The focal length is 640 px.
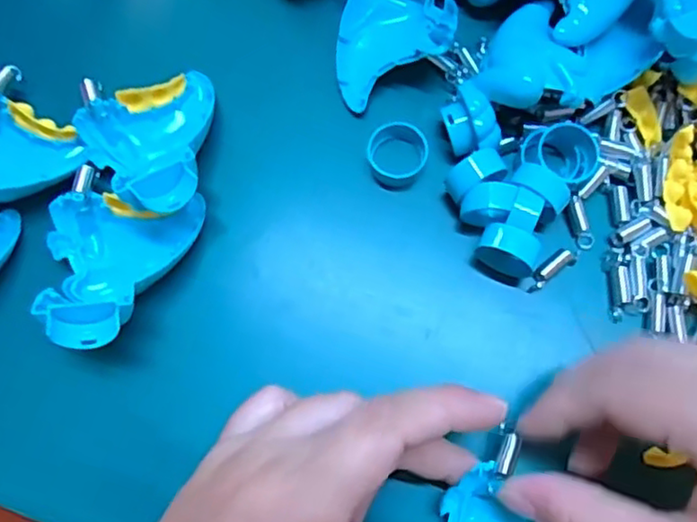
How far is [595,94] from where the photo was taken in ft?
0.850

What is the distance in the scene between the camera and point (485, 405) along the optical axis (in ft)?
0.684

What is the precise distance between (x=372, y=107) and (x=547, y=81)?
0.078m

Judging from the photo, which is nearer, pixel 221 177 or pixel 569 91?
pixel 569 91

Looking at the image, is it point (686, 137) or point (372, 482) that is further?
point (686, 137)

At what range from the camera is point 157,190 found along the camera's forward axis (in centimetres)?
24.9

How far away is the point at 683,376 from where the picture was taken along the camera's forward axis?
0.175 metres

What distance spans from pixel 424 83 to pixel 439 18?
2.8 cm

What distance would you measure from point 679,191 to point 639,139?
0.093 ft

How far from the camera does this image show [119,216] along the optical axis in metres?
0.270

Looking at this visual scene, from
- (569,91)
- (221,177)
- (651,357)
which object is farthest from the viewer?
(221,177)

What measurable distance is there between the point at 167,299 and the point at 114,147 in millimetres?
69

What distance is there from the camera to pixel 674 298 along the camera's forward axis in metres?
0.254

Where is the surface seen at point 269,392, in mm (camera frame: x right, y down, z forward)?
(-29, 49, 242)

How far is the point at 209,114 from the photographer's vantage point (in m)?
0.274

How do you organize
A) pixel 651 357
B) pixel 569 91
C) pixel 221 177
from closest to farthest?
pixel 651 357 < pixel 569 91 < pixel 221 177

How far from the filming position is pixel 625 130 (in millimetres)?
274

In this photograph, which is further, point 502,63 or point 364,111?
point 364,111

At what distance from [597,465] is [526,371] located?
0.147 ft

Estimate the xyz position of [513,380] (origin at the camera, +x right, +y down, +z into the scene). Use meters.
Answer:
(0.066, 0.048, 0.251)

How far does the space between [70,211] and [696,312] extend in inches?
10.22

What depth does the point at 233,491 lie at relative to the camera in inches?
8.00

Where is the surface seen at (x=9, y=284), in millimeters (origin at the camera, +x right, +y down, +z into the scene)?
(-138, 10, 271)
